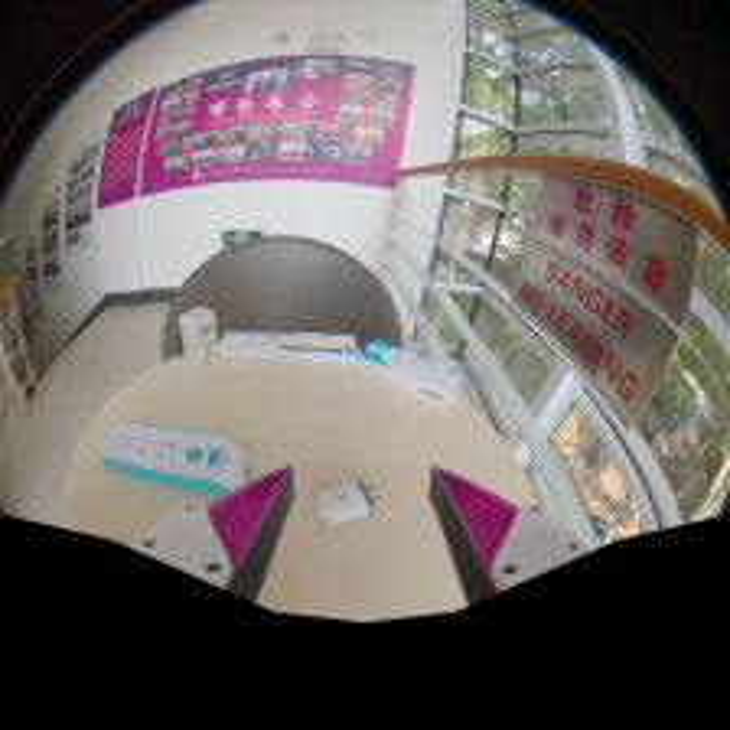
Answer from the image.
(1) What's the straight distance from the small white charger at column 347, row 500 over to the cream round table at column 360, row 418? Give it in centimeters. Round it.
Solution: From the small white charger at column 347, row 500 to the cream round table at column 360, row 418 it is 12 centimetres.
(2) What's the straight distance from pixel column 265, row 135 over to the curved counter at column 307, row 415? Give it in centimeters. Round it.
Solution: From pixel column 265, row 135 to the curved counter at column 307, row 415 it is 217 centimetres.
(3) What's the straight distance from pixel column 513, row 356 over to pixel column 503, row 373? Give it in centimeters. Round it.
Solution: From pixel column 513, row 356 to pixel column 503, row 373 it is 150 centimetres.
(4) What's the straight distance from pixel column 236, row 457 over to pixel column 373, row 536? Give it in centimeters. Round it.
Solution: From pixel column 236, row 457 to pixel column 373, row 536 it is 15 centimetres.
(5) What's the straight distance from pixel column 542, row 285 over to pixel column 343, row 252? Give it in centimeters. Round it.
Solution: From pixel column 542, row 285 to pixel column 343, row 252 it is 74 centimetres.
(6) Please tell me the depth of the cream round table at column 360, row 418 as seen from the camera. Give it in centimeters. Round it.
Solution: The estimated depth of the cream round table at column 360, row 418 from the camera is 36 centimetres.
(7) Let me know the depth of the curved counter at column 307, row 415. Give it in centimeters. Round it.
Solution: Seen from the camera, the curved counter at column 307, row 415 lies at a depth of 35 centimetres.
